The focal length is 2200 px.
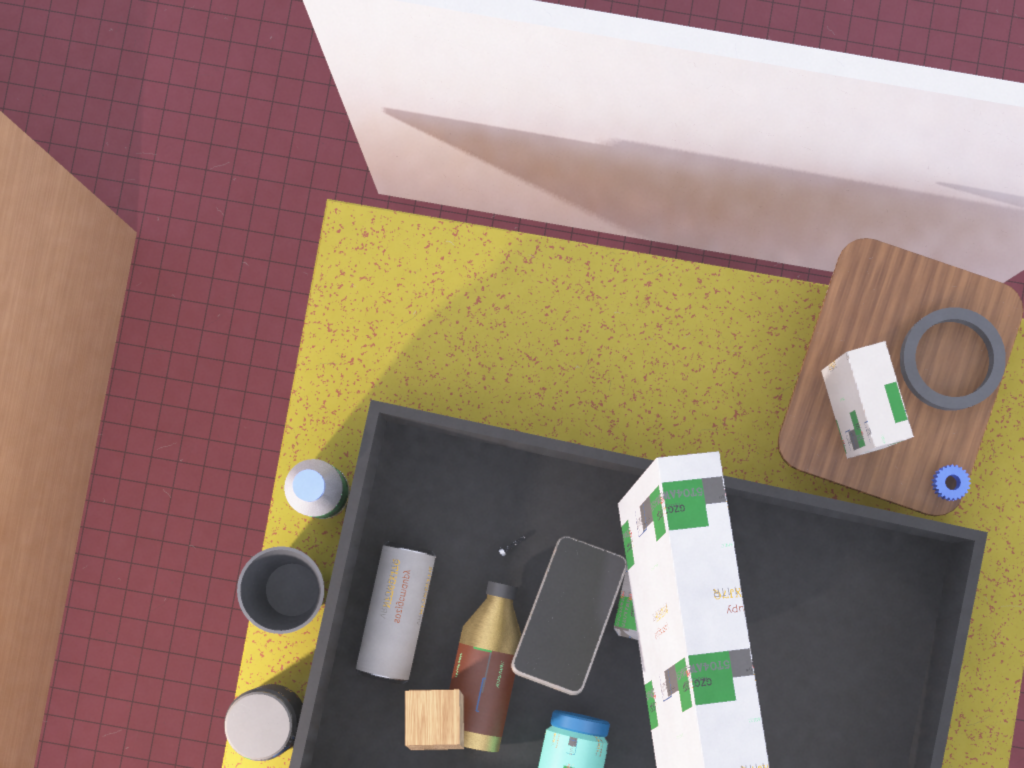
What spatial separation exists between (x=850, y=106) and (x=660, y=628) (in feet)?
1.636

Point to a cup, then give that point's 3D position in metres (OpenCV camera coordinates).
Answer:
(280, 590), at (-0.232, 0.207, 2.205)

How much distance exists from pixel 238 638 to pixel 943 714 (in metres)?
1.057

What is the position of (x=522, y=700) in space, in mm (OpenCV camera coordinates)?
(10, 315, 2194)

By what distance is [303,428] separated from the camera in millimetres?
2224

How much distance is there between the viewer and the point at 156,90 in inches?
113.29

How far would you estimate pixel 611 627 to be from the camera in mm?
2200

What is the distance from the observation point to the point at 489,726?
7.010ft

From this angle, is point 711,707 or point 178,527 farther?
point 178,527

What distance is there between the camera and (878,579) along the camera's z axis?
7.223 ft

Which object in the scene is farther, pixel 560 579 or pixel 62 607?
pixel 62 607

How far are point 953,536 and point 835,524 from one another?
14.7cm

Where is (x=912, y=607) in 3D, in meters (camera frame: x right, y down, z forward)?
(0.400, 0.223, 2.199)

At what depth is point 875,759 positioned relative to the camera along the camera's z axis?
2.186m

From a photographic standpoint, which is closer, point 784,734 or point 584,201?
point 784,734

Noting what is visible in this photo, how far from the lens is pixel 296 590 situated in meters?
2.205

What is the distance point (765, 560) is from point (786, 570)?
23 millimetres

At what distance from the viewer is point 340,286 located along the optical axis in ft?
7.337
